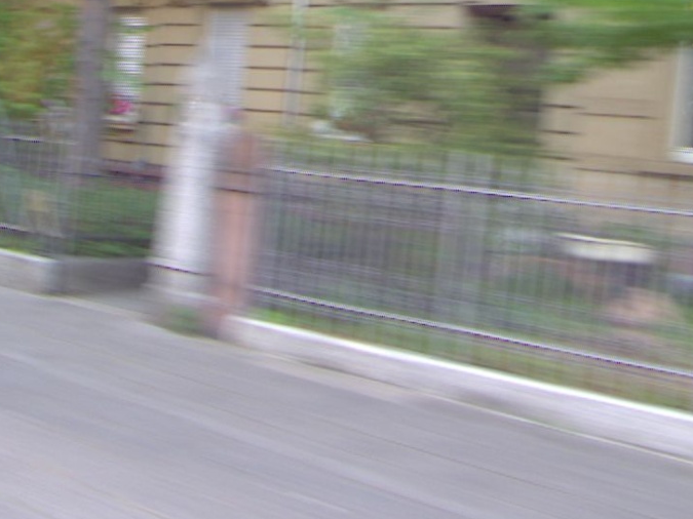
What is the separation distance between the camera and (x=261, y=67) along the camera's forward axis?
14834mm

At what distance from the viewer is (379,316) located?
6.48 metres

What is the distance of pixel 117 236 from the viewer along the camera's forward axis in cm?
937

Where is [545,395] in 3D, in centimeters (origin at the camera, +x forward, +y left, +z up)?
(564, -112, -73)

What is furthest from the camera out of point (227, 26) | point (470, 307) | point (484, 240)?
point (227, 26)

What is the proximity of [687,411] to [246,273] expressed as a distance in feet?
10.5

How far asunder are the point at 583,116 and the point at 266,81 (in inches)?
199

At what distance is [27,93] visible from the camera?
40.7 feet

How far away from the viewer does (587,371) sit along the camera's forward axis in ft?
19.3

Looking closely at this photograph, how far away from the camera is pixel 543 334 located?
7083 mm

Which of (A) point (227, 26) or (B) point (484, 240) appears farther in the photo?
(A) point (227, 26)

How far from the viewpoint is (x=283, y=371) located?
6374 mm

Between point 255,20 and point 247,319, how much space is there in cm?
873

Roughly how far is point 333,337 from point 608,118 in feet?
20.1

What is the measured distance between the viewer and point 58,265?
855cm

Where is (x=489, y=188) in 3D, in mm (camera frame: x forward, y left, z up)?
(6147, -880, 422)

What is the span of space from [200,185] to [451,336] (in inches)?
89.2

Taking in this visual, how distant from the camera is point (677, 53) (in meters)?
7.55

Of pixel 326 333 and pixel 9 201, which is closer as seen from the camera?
pixel 326 333

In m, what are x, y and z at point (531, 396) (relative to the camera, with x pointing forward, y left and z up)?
(5.69, -1.05, -0.74)

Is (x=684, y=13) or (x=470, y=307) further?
(x=470, y=307)

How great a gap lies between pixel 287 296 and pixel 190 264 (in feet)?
2.87

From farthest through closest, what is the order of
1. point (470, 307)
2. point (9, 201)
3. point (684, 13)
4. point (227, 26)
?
point (227, 26) → point (9, 201) → point (470, 307) → point (684, 13)
